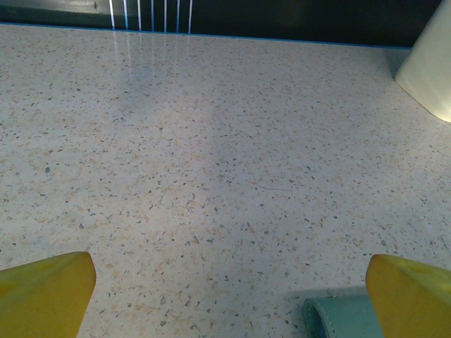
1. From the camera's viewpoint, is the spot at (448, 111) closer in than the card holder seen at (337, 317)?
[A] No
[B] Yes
[A] No
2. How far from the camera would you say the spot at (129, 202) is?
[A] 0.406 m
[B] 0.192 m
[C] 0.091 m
[B] 0.192 m
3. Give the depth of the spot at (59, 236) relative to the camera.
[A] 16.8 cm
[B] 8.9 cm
[A] 16.8 cm
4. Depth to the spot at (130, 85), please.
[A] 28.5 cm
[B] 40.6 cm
[A] 28.5 cm
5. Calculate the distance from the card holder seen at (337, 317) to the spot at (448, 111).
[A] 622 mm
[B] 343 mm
[B] 343 mm
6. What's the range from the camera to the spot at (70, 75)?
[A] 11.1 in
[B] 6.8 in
[A] 11.1 in
